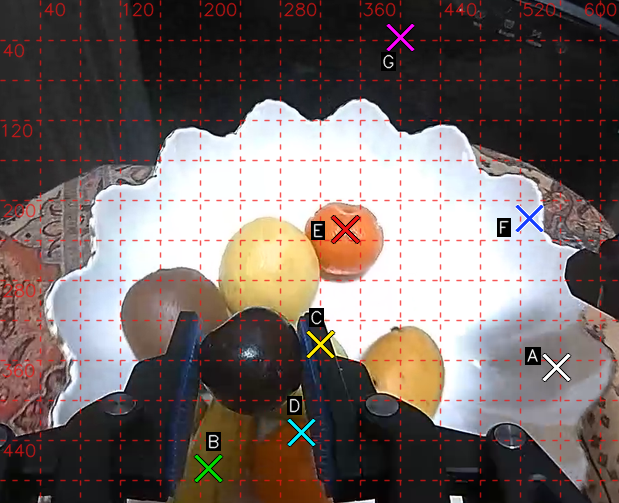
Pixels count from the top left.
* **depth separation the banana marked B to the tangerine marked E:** 82 millimeters
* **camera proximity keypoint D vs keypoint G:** keypoint D
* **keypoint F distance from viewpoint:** 244 millimeters
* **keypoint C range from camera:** 109 millimeters
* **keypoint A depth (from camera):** 204 millimeters
